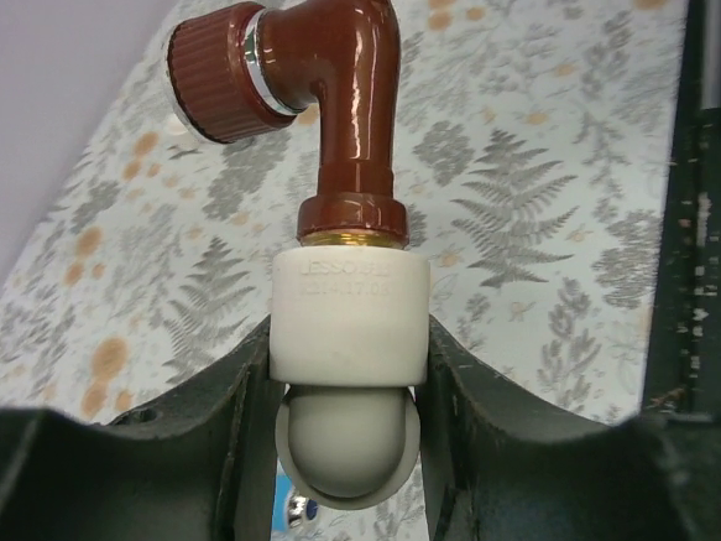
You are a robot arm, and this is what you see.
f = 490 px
Query: Identify the one closer to the camera: pixel 205,399 or pixel 155,140.
Result: pixel 205,399
Query: Identify the one closer to the camera: pixel 55,105 or pixel 513,346.
Result: pixel 513,346
Query: Identify the one closer to the camera: pixel 166,402 or pixel 520,29.
Result: pixel 166,402
Query: From the camera, how far is pixel 474,108? (in inches)
Result: 18.1
Query: Estimate how far pixel 166,402 lies from pixel 520,29 in the physical scene. (in inches)
Result: 20.3
